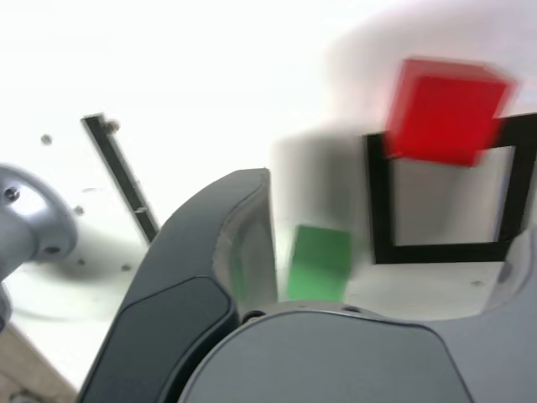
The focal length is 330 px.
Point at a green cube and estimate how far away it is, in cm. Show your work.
Location: (319, 263)
Edge pixels: (290, 261), (350, 269)
Apparent span = sqrt((350 - 290)**2 + (269 - 261)**2) = 61 px
True span ~ 3.8 cm
Distance = focal length * true span / apparent span = 330 * 3.8 / 61 = 20.6 cm
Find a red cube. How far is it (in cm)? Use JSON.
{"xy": [450, 109], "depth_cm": 14.3}
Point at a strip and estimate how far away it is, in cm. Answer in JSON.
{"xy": [122, 176], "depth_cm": 25.4}
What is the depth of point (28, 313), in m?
0.412
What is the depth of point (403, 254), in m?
0.239
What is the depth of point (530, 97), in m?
0.167
